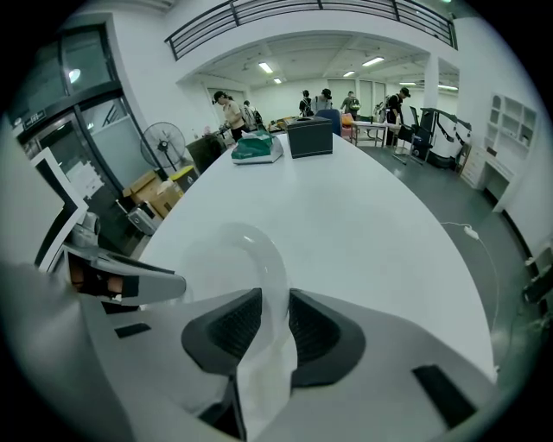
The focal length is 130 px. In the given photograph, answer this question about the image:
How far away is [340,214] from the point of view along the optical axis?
0.601ft

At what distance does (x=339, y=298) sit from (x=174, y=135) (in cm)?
299.0

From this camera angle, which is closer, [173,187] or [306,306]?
[306,306]

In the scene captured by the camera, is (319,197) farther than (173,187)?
No

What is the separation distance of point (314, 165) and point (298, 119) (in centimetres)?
22.1

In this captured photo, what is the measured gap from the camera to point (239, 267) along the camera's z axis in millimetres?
137

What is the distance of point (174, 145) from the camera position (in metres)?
1.765

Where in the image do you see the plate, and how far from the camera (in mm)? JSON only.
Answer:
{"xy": [233, 250], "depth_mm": 147}

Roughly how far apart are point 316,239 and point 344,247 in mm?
36

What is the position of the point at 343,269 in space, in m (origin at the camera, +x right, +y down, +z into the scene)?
(0.074, 0.049, 0.130)

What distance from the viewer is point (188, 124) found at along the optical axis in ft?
6.793

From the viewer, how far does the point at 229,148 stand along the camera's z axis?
8.580 ft

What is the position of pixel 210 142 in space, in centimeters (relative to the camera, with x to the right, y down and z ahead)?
(-120.3, -152.1, 200.4)

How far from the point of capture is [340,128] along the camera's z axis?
1091 mm

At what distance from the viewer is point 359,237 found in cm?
15.0

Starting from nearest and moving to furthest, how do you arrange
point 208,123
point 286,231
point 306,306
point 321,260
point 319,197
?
point 306,306
point 321,260
point 286,231
point 319,197
point 208,123

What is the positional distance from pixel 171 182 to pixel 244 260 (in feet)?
6.795

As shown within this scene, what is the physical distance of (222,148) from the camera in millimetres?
2371
